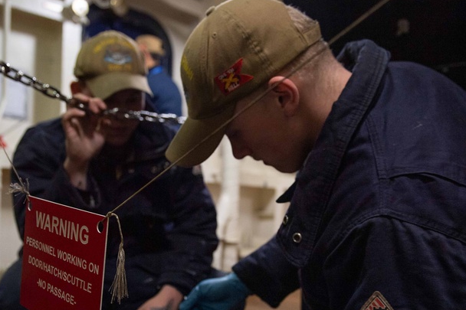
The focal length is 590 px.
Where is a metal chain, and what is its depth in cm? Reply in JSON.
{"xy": [70, 101], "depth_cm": 95.9}
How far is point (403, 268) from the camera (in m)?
0.678
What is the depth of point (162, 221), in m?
1.269
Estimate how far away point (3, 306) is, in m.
1.185
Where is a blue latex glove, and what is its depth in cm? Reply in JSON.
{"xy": [214, 298], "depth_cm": 118.2}
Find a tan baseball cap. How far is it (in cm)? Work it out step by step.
Pixel: (231, 66)
Edge pixels: (169, 160), (276, 1)
Apparent span = √((276 − 169)² + (160 − 1)²) = 192 px
True span ≈ 26.1 cm
Distance from the camera = focal length × true span ÷ apparent span = 590 × 26.1 ÷ 192 = 80.2 cm
